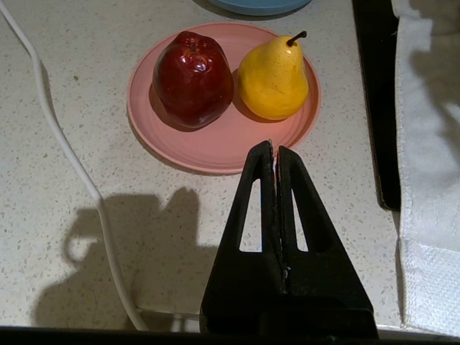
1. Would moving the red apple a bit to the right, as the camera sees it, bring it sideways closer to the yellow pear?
yes
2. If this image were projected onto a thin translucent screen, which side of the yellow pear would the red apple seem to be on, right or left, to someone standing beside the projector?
left
